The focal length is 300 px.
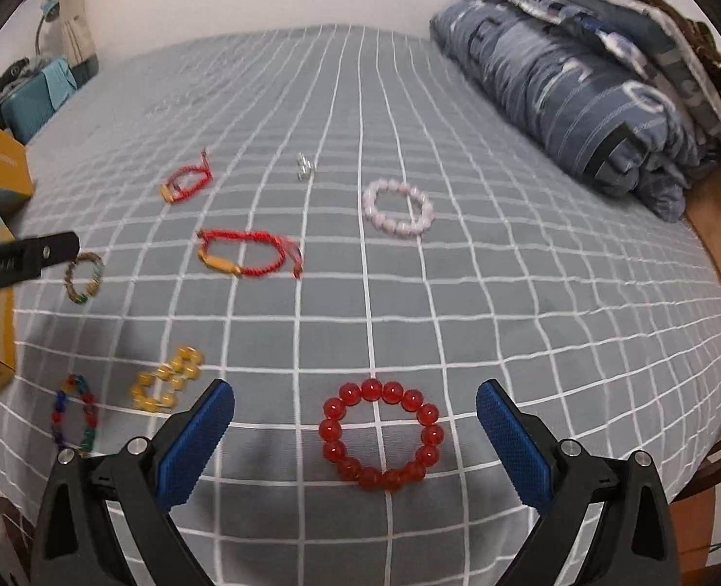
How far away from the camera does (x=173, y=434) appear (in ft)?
0.220

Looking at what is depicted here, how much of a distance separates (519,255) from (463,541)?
241 mm

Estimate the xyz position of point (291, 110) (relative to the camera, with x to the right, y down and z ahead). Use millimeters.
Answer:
(-114, -302, 420)

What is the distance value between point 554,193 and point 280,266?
35.7 centimetres

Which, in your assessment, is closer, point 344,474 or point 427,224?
point 344,474

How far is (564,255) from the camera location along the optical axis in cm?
25.9

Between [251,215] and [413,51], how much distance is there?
2.762 feet

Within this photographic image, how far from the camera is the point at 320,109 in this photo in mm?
429

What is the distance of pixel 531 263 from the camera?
0.250m

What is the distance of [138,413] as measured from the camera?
5.75 inches

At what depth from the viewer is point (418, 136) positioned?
387mm

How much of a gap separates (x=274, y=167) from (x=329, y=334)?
0.210 metres

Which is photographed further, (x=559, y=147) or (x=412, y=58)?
(x=412, y=58)

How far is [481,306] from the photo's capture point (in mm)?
222

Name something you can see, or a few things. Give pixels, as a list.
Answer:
- red bead bracelet (382, 435)
- yellow bead bracelet (168, 377)

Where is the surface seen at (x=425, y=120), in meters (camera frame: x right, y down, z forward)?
(0.110, -0.290, 0.435)

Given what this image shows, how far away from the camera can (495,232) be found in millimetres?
268

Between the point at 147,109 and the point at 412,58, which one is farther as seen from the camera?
the point at 412,58
